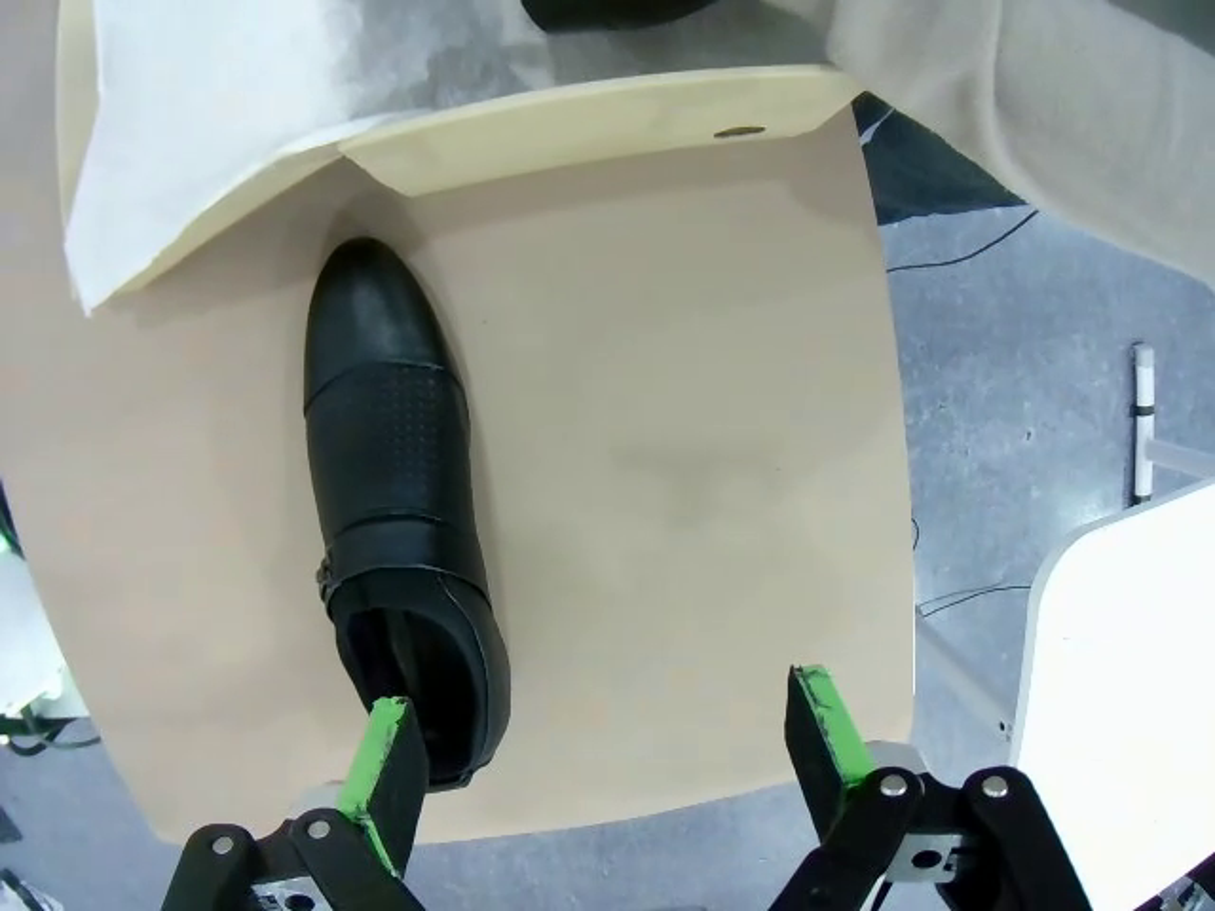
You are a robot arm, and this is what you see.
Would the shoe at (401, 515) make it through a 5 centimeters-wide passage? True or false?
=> false
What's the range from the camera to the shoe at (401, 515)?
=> 289 millimeters
